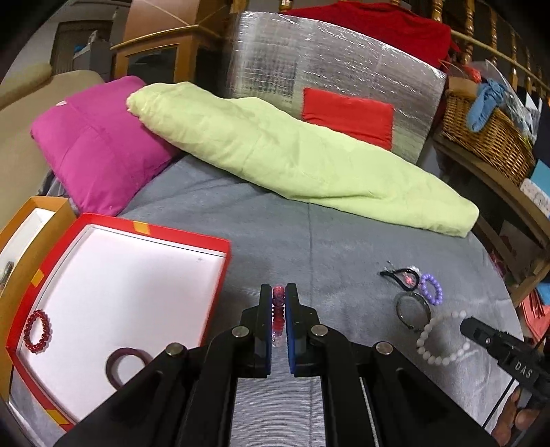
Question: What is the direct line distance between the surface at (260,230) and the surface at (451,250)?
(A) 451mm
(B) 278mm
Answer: A

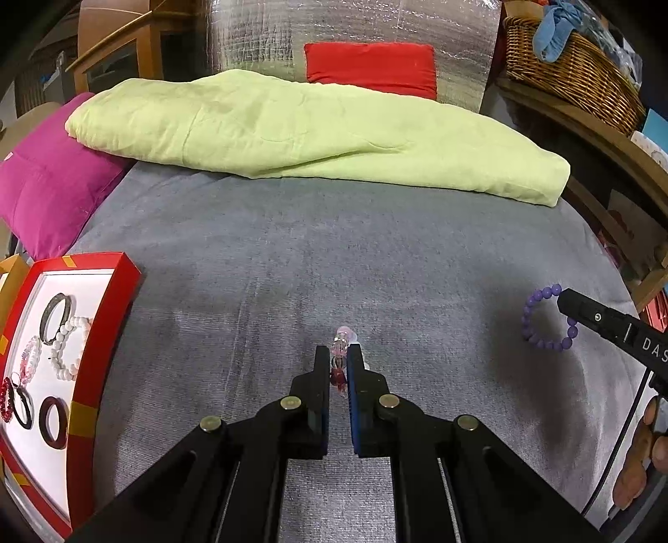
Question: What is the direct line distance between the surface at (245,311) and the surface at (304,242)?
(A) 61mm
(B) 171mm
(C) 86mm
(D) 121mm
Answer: C

